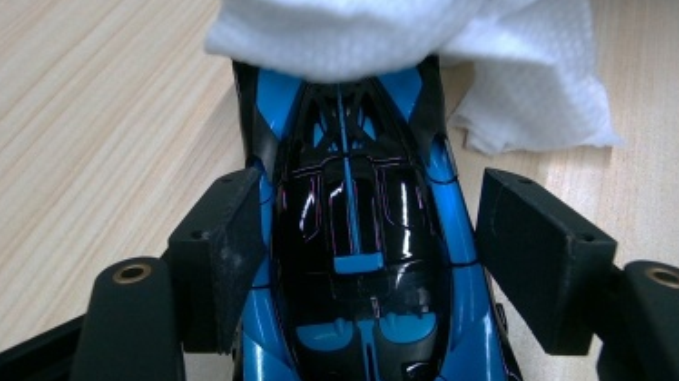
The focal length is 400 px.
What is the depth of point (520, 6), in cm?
10.8
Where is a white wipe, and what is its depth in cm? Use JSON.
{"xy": [334, 17], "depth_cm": 9.9}
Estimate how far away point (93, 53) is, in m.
0.187
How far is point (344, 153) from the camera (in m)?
0.109
